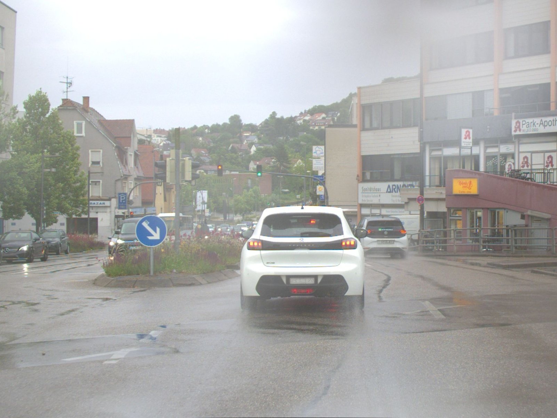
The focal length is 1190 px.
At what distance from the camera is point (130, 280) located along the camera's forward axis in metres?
22.2

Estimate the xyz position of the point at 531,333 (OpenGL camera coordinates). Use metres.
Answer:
(2.82, -1.38, -13.28)

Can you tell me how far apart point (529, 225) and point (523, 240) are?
476 centimetres

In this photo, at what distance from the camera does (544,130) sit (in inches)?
2476

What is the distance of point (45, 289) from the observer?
71.4 ft

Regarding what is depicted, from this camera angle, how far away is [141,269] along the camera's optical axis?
22966mm

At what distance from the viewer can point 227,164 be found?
22607 mm

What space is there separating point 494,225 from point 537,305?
34348 millimetres

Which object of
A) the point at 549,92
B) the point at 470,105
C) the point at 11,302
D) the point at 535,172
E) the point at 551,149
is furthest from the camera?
the point at 470,105

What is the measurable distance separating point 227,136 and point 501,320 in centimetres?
867

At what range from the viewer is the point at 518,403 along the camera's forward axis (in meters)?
8.83

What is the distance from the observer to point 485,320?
1498cm

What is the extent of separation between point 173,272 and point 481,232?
3141 centimetres

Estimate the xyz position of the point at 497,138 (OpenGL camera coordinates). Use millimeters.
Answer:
(12306, 3949, -67019)

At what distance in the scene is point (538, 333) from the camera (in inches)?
535

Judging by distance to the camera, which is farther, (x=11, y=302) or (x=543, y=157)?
(x=543, y=157)

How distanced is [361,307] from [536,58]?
5986 centimetres

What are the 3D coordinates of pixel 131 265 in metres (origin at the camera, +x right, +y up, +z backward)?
(-2.84, -1.08, -23.11)

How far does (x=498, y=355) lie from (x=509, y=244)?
3387cm

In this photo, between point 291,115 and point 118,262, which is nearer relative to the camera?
point 291,115

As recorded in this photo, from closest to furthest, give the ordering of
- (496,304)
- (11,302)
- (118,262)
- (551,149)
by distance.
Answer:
(496,304), (11,302), (118,262), (551,149)

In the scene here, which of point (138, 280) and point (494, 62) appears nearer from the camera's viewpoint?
point (138, 280)

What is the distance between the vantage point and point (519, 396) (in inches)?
366
